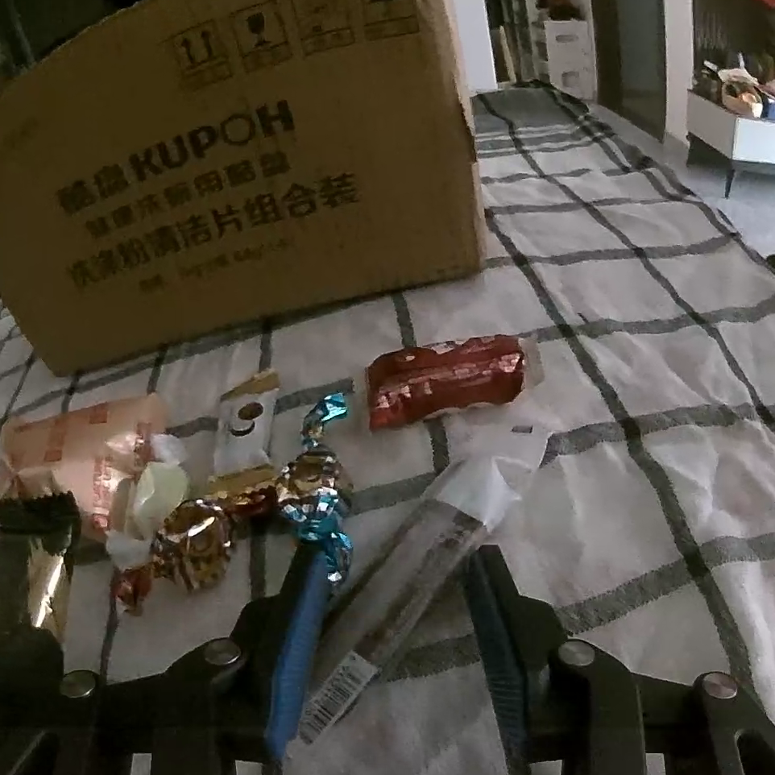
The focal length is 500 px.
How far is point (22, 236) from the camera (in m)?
0.160
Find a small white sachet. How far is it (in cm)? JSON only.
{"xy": [246, 427], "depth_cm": 16.3}
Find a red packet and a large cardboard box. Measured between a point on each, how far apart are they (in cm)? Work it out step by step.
Red packet: pixel (447, 383), depth ≈ 15.4 cm
Large cardboard box: pixel (230, 177), depth ≈ 16.1 cm
Offset across the image ≈ 11.1 cm
Depth offset = 16.1 - 15.4 = 0.7 cm
Total distance = √(offset across the image² + depth offset²) = √(11.1² + 0.7²) = 11.1 cm
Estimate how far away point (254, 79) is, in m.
0.133
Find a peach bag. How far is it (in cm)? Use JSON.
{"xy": [76, 451], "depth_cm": 14.8}
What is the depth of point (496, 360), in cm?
15.4
